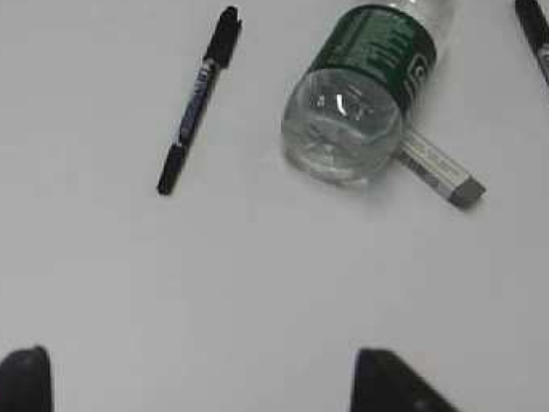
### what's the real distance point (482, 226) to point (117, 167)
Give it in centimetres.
19.3 centimetres

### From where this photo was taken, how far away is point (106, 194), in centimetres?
40.9 centimetres

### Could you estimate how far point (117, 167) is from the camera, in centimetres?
41.9 centimetres

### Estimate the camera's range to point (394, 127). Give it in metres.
0.400 metres

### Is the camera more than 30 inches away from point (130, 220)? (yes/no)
no

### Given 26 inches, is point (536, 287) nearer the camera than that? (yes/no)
yes

